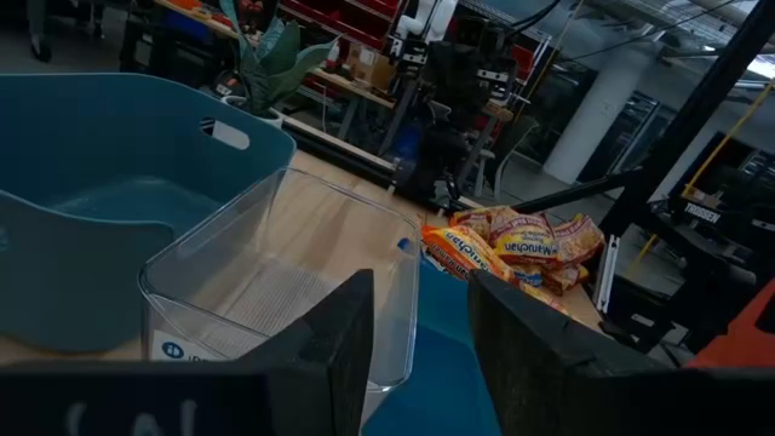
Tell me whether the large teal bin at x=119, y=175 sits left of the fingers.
yes

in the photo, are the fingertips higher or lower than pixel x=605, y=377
higher

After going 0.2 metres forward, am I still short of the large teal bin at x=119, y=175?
yes

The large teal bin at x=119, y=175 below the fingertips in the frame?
no

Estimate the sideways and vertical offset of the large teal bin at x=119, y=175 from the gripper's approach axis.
0.307 metres to the left, 0.041 metres down

